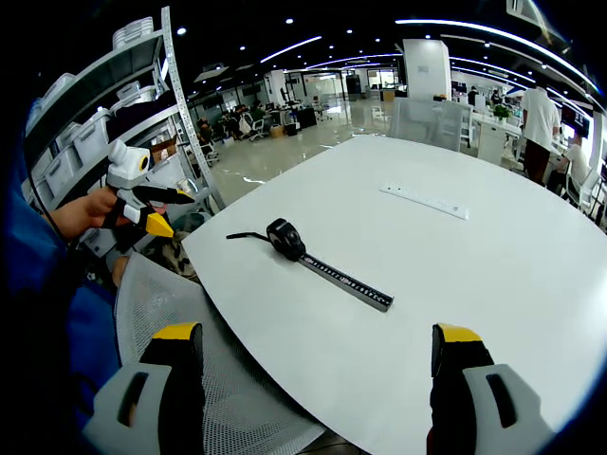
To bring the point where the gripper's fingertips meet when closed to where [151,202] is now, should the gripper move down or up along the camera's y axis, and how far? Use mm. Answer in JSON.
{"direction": "up", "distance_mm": 119}

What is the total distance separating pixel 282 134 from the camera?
4616mm

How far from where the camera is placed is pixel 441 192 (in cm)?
55.2

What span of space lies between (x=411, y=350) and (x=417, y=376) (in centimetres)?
5.0

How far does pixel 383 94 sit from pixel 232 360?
7188mm

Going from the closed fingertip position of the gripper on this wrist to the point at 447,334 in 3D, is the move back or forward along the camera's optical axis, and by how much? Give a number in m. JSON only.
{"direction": "back", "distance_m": 0.052}

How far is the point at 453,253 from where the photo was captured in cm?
37.6

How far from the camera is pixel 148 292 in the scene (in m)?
0.26

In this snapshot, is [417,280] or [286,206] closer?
[417,280]

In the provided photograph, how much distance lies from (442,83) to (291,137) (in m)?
4.11

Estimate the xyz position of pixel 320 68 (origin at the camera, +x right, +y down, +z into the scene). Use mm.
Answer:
(299, -5561, 5185)

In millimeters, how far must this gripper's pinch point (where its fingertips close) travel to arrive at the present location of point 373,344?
222

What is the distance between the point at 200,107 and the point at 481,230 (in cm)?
724.4

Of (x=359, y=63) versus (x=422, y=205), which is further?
(x=359, y=63)

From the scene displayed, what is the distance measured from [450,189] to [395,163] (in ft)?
0.90

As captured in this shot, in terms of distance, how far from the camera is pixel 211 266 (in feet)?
1.63

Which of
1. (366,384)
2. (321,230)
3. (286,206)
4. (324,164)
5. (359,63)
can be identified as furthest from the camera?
(359,63)

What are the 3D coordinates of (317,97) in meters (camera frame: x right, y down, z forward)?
(0.190, -4.300, 5.379)

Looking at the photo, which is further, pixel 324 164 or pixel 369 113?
pixel 369 113

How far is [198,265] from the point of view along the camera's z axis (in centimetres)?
51.1

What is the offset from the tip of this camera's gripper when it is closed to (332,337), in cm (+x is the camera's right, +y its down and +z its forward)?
(3.2, 11.7, 18.1)

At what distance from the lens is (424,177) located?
0.64 m

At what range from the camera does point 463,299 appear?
29.3cm

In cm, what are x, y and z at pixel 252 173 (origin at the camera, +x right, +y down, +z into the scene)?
(-97.4, -97.2, 316.5)

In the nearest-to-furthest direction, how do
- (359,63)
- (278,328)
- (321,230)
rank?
(278,328)
(321,230)
(359,63)

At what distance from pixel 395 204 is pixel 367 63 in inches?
281.44

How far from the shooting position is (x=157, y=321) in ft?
0.75
